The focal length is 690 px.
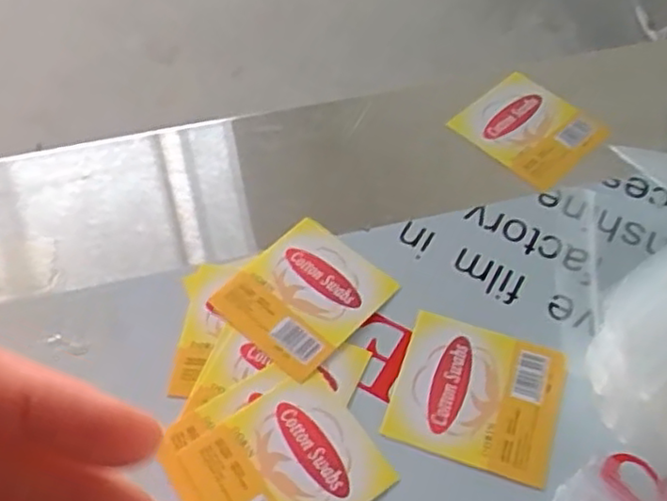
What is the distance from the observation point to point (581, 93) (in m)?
0.251

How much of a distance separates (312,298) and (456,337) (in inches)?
1.71

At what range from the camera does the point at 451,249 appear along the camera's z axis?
0.704ft

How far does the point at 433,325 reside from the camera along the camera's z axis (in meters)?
0.200

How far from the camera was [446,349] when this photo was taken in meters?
0.196

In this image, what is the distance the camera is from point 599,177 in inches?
8.99

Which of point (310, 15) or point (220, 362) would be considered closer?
point (220, 362)

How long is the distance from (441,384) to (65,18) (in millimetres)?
1034

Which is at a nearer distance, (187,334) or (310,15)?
(187,334)

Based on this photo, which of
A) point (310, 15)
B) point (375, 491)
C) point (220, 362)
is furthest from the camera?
point (310, 15)

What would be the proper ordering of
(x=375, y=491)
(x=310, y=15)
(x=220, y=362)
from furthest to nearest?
(x=310, y=15), (x=220, y=362), (x=375, y=491)

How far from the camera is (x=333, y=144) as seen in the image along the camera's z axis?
244mm

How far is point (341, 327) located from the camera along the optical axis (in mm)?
199

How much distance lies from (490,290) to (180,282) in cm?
9.3

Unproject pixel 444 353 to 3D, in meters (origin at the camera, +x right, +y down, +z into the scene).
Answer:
(0.031, 0.029, 0.195)

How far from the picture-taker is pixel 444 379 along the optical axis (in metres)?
0.191

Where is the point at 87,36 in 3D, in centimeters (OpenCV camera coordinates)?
(-36.2, -31.5, 102.1)

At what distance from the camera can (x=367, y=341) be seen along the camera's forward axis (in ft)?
0.651

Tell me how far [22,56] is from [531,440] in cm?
111.3

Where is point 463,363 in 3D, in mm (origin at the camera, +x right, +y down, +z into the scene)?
(36, 31, 194)

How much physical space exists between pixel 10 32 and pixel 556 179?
110.0cm

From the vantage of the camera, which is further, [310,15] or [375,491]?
[310,15]

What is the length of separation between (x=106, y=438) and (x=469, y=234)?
0.414 feet
